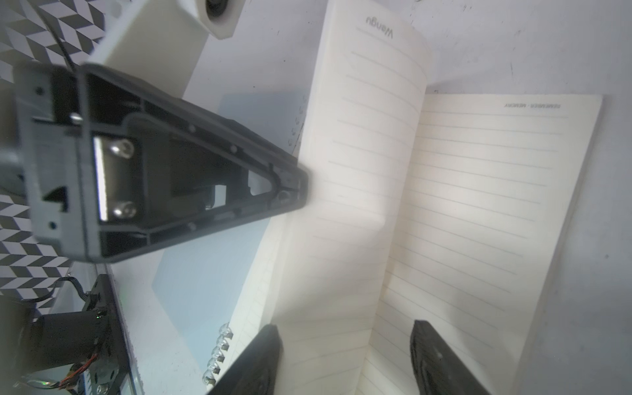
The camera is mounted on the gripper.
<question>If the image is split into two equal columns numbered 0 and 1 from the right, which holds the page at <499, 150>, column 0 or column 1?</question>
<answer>column 0</answer>
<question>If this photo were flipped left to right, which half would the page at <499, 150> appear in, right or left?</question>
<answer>left</answer>
